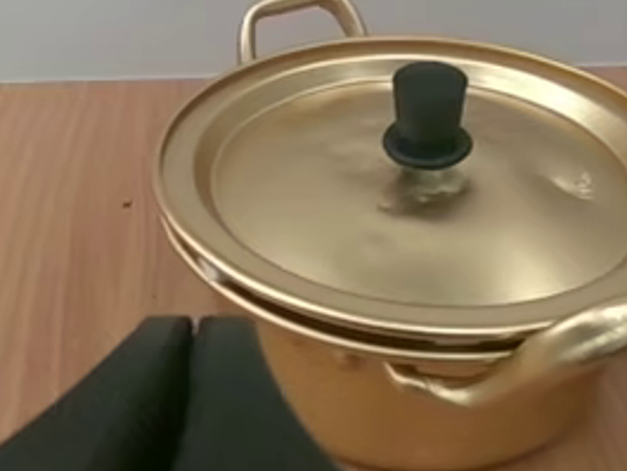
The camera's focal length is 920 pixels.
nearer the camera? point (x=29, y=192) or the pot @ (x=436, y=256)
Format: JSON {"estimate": "pot @ (x=436, y=256)"}
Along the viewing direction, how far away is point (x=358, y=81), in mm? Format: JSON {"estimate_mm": 340}
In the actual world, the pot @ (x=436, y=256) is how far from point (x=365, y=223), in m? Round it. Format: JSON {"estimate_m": 0.02}
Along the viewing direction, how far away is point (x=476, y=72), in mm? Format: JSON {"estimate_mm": 342}
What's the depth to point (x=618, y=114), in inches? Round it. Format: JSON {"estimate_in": 12}
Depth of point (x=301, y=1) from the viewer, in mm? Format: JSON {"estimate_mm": 355}
